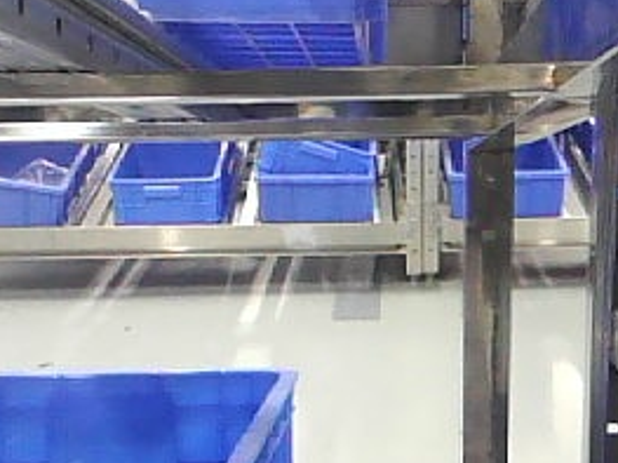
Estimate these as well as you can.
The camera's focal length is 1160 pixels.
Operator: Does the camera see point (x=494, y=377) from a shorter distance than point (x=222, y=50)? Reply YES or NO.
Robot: NO.
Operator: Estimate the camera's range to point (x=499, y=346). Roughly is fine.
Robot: 931 millimeters.
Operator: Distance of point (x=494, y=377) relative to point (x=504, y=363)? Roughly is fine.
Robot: 15 millimeters.
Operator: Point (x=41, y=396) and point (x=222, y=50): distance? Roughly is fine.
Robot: 425 millimeters.
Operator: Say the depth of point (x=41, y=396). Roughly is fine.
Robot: 1023 millimeters.
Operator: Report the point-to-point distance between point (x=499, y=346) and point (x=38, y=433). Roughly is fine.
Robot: 403 millimeters.
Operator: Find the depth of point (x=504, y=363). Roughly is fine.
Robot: 939 millimeters.
